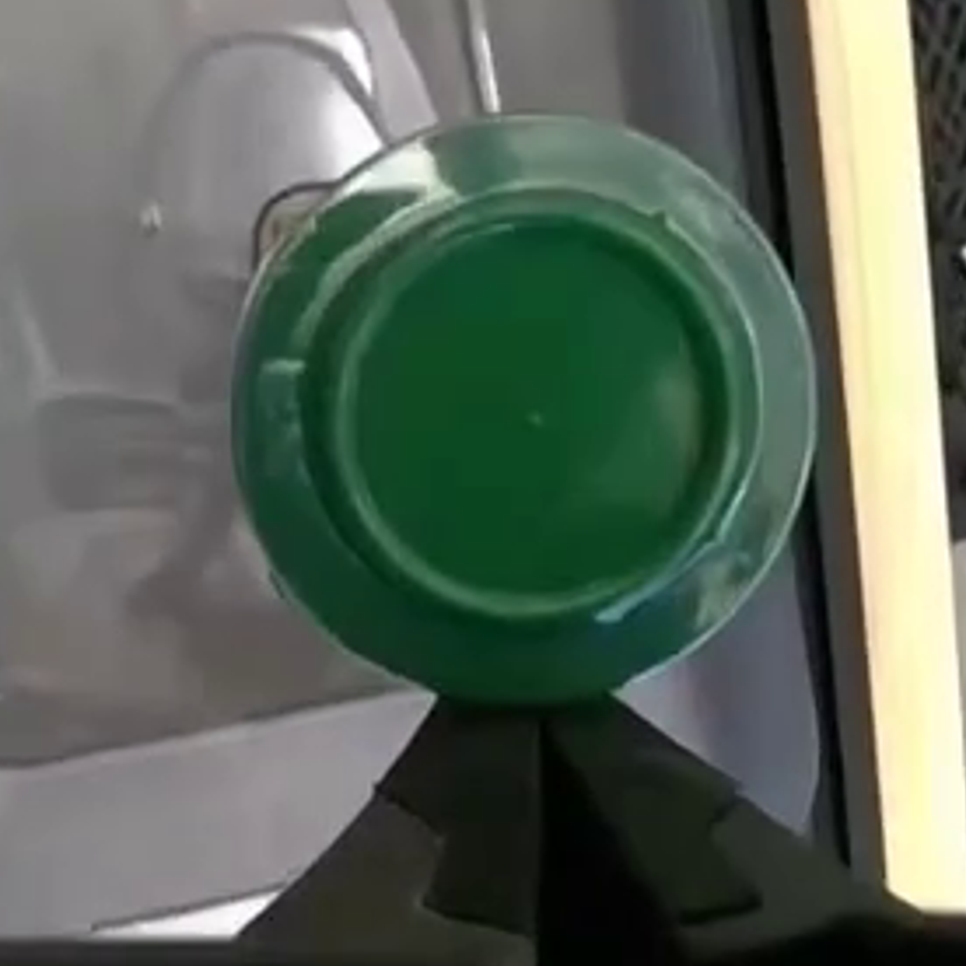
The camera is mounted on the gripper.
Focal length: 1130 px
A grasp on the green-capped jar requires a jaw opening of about 46 mm.
